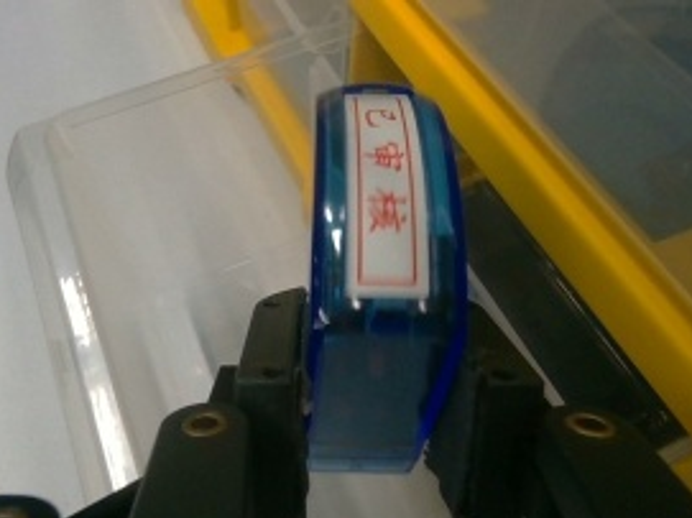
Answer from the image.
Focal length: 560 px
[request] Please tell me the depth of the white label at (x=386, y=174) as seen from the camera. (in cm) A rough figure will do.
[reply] 8 cm
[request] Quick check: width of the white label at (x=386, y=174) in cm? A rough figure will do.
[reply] 1 cm
